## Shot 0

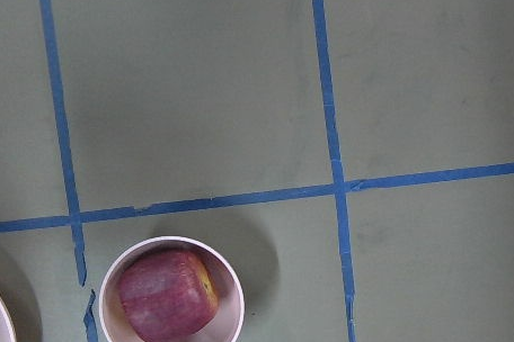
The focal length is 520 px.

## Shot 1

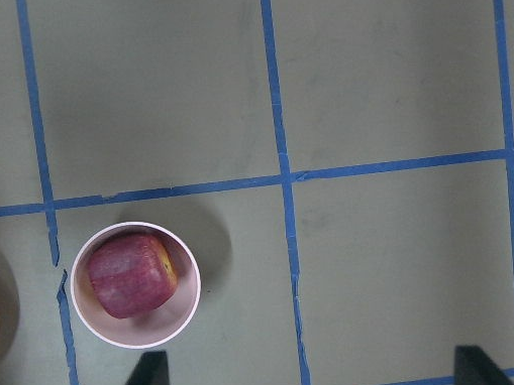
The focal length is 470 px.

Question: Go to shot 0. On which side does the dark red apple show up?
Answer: Left

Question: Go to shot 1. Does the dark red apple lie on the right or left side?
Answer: Left

